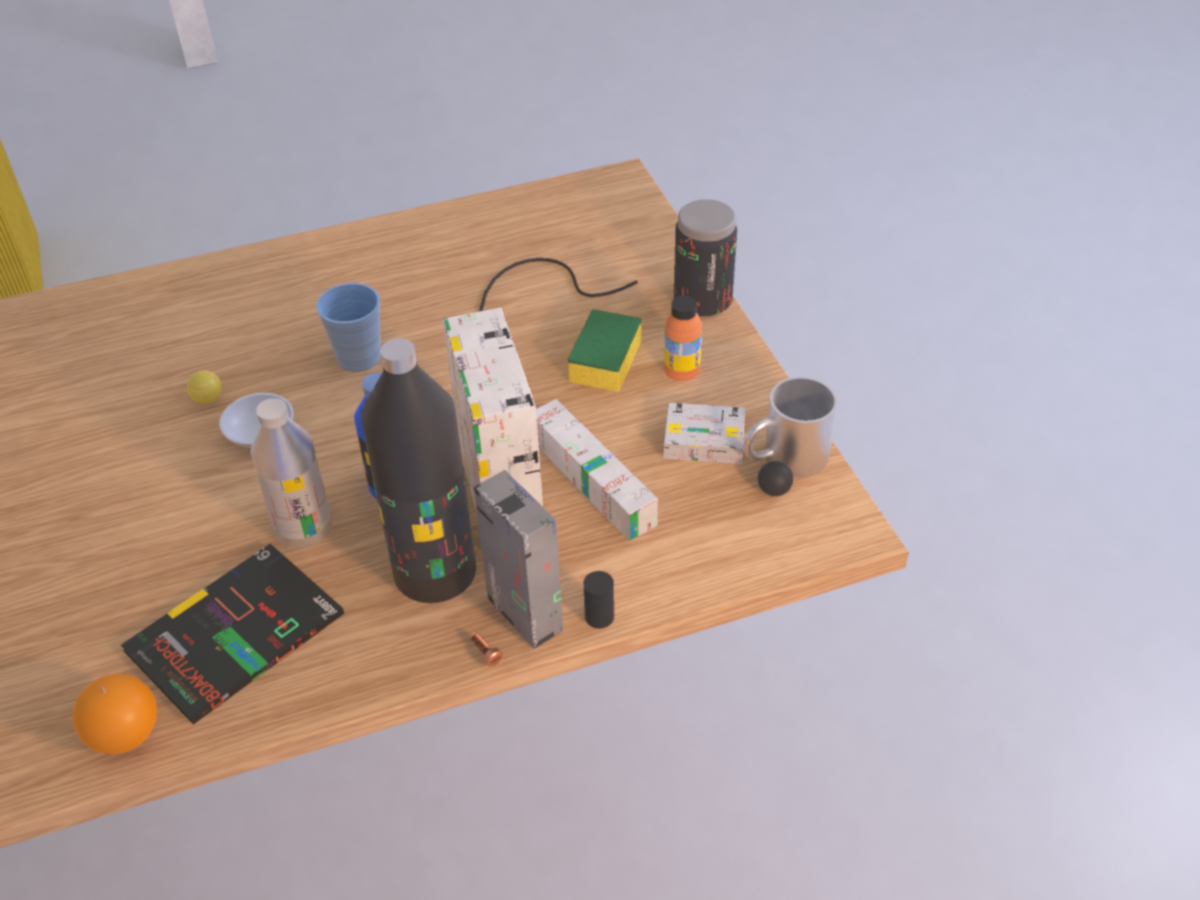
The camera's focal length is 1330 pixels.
Euclidean distance the bottle at pixel (x=419, y=478) to the box at pixel (x=492, y=401): 0.11 metres
the box at pixel (x=492, y=401) camera distance: 1.28 metres
camera range to the book at pixel (x=231, y=632): 1.34 metres
Euclidean point (x=449, y=597)–the book at pixel (x=231, y=632): 0.22 metres
closer one (point (x=449, y=597), point (x=982, y=722)): point (x=449, y=597)
nearer of the bottle at pixel (x=419, y=478) and point (x=463, y=445): the bottle at pixel (x=419, y=478)
closer: point (x=673, y=450) or point (x=519, y=693): point (x=673, y=450)
